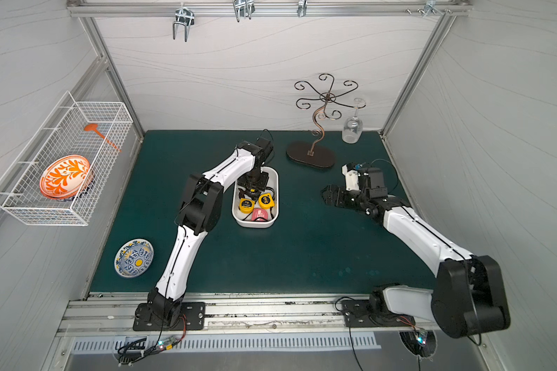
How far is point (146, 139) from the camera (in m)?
1.217
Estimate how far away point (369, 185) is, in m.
0.689
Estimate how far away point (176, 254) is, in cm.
63.2
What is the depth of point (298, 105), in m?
0.869
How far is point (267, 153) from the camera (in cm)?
87.4
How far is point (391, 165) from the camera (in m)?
1.121
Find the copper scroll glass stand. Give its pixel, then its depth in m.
(301, 152), 1.136 m
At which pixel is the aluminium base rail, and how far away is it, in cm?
(361, 309), 76.3 cm
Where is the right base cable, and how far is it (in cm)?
(338, 299), 76.3 cm
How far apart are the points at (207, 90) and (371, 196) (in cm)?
75.1
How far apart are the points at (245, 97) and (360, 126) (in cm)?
48.1
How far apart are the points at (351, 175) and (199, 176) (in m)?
0.481
